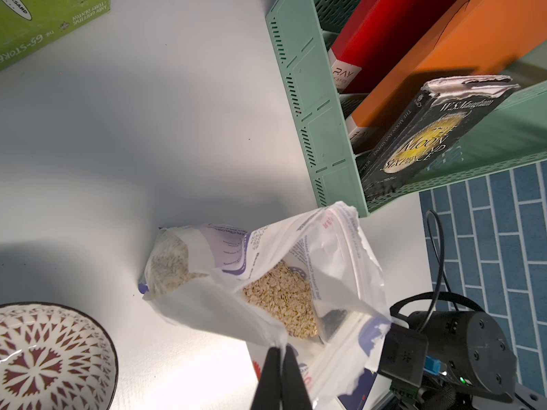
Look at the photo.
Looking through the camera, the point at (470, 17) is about 0.212m away.
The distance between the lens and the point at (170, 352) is 0.242m.
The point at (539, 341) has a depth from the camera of 0.476m.
